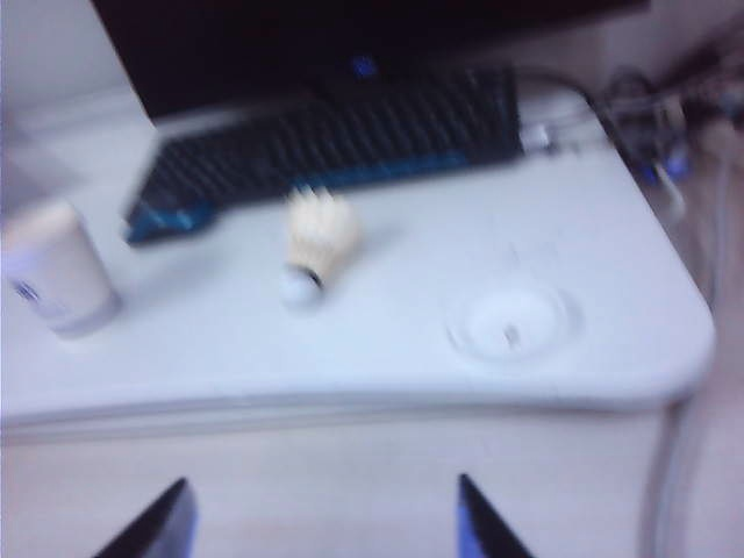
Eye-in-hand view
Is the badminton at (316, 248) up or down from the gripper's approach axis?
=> Down
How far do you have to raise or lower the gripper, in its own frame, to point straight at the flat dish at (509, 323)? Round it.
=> 11 centimeters down
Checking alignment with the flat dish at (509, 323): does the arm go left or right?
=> Right
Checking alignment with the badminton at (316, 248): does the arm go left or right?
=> Left
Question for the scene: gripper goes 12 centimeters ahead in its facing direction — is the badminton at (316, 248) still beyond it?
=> Yes
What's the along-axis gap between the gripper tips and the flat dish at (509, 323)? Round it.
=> 20 centimeters
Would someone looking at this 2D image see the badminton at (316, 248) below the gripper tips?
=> No
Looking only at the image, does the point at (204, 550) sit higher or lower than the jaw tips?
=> Lower
